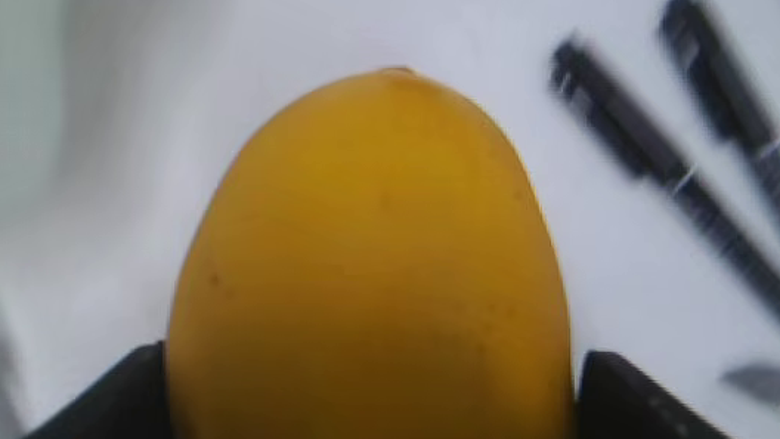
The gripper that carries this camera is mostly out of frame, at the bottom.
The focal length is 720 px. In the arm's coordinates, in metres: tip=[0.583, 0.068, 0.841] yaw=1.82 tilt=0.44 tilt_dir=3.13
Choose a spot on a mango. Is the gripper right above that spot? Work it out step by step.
Mango: pixel (374, 324)
Where the gripper would land: (375, 421)
Offset right in the picture ~ -0.005 m
Offset up in the picture ~ 0.019 m
Picture right, in the arm's axes = (cos(yaw), sin(yaw)) = (cos(1.82), sin(1.82)) = (-0.247, 0.969)
Picture up, in the arm's axes = (-sin(yaw), cos(yaw)) = (-0.969, -0.247)
Move = offset right * picture right + offset up * picture up = -0.005 * (-0.247, 0.969) + 0.019 * (-0.969, -0.247) = (-0.017, -0.010) m
Goal = tip + move = (0.583, 0.068) + (-0.017, -0.010) = (0.566, 0.058) m
Distance to move = sqrt((-0.017)**2 + (-0.010)**2) = 0.01972 m
Lined up (within 0.02 m)? 0.01972 < 0.02, so yes
